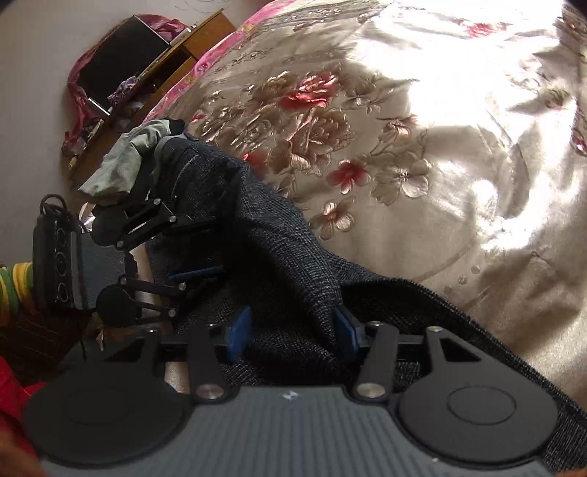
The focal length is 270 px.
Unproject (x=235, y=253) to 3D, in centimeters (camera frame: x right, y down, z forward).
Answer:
(-5.0, 0.6, 24.6)

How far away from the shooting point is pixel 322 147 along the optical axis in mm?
274

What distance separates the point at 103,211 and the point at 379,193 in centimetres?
28.7

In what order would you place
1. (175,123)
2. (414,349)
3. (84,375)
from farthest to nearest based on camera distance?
(175,123) → (414,349) → (84,375)

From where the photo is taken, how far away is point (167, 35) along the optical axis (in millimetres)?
1293

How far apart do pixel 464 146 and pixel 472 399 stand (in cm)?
20.5

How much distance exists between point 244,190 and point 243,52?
59.7 cm

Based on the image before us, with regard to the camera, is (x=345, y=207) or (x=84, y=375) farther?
(x=345, y=207)

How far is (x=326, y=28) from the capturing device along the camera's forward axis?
427 mm

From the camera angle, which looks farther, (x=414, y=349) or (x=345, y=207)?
(x=345, y=207)

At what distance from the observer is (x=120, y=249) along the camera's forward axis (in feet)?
0.80

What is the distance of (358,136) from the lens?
0.25 meters

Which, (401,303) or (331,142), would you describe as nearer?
(401,303)

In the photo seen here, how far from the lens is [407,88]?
0.802ft

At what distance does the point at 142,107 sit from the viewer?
3.957 feet

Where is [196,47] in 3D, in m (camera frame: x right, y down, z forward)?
(-0.545, -1.160, 1.203)

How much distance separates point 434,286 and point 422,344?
8.6 centimetres

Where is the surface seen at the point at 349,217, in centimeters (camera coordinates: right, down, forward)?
(4.8, -2.4, 21.7)

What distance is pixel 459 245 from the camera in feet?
0.50

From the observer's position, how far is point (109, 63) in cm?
113.1

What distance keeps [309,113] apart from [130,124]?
1382mm

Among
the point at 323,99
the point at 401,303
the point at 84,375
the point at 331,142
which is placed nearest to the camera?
the point at 84,375

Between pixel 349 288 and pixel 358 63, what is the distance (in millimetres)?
326
